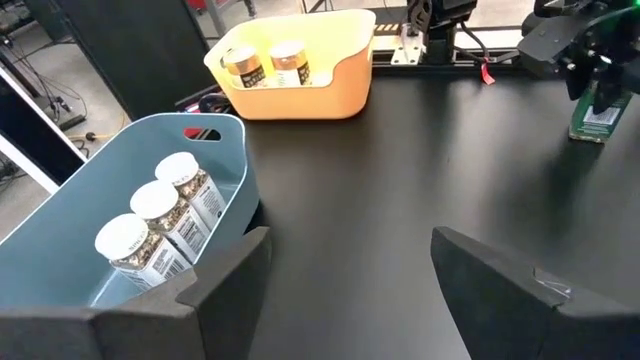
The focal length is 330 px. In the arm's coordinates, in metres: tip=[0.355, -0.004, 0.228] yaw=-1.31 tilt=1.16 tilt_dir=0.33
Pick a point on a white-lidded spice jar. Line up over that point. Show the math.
White-lidded spice jar: at (134, 246)
Where the gripper would land: below the image
Error right in the image ~ -0.214 m
Error up in the image ~ 0.114 m
Image right, in the arm's axes = (cos(yaw), sin(yaw)) = (cos(-1.31), sin(-1.31)) = (0.258, -0.966)
Image up, in the arm's axes = (-sin(yaw), cos(yaw)) = (0.966, 0.258)
Move = error right * image right + error up * image up = -0.214 * (0.258, -0.966) + 0.114 * (0.966, 0.258) = (0.055, 0.236) m
Goal = tip + move = (0.355, -0.004) + (0.055, 0.236) = (0.410, 0.232) m
Distance to move = sqrt(0.055**2 + 0.236**2) = 0.242 m
Already lined up (within 0.02 m)? 0.242 >= 0.02, so no
